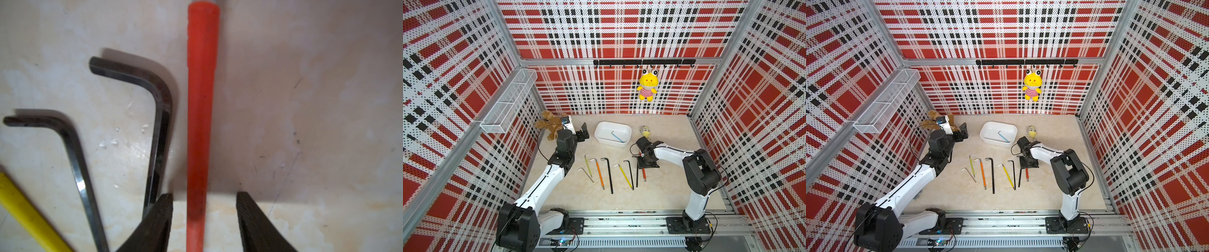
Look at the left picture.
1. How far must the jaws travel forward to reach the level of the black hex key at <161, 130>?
1.2 cm
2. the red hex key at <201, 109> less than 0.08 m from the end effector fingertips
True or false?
true
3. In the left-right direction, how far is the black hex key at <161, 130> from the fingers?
left 2.5 cm
